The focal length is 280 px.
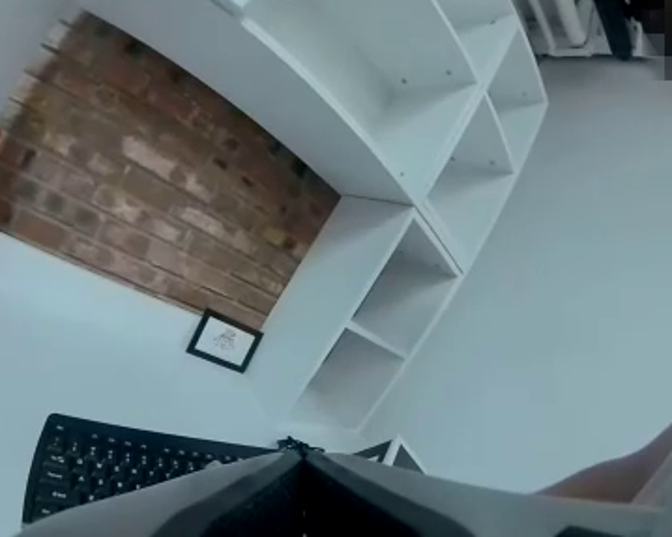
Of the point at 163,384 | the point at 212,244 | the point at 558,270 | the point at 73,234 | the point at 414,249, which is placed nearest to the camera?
the point at 163,384

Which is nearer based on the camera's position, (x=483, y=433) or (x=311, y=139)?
(x=311, y=139)

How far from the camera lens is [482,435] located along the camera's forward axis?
760mm

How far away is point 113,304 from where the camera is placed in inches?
18.18

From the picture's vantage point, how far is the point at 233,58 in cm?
36.3

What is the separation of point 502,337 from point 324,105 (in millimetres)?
860

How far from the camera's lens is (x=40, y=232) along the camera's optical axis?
402 millimetres

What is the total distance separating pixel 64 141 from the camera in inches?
15.61

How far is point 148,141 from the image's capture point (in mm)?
498

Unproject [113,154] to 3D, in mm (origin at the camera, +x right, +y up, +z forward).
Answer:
(-435, 249, 462)

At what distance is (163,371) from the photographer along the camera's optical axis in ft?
1.43

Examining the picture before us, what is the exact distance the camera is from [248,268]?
2.323 feet

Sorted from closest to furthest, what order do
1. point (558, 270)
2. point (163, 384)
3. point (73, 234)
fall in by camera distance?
point (163, 384) < point (73, 234) < point (558, 270)

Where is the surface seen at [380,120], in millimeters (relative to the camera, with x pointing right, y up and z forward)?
(119, 380, 708)

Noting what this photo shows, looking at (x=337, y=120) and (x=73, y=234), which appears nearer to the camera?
(x=337, y=120)

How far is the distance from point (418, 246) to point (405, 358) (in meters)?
0.28

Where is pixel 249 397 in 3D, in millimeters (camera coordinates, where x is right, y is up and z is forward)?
(-183, -277, 548)

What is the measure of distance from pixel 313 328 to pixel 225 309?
278 millimetres

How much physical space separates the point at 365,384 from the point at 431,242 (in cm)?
40.8

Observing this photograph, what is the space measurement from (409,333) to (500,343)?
1.259 ft

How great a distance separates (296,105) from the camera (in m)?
0.42

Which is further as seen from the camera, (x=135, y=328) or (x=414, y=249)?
(x=414, y=249)

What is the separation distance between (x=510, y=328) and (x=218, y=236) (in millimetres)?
919
